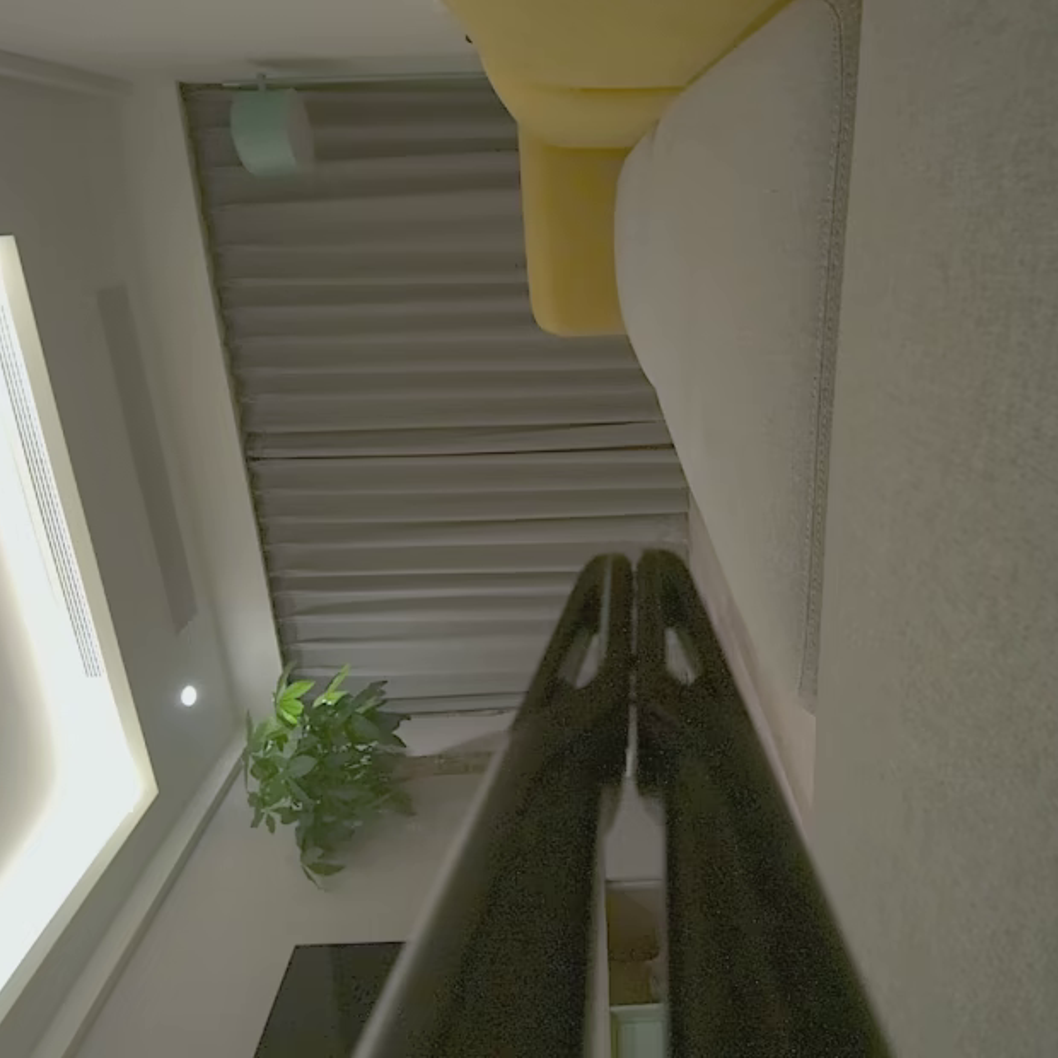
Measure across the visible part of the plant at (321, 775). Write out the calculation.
Physical span: about 61.0 cm
Opposite edges: (247, 788), (402, 763)
Span in pixels = sqrt((402 - 247)^2 + (788 - 763)^2) = 157 px
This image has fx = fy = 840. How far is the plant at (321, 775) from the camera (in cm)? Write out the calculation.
Distance = focal length * physical span / span in pixels = 840 * 61.0 / 157 = 326.4 cm
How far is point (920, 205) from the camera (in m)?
0.273
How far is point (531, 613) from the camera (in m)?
4.120
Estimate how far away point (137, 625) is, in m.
3.457
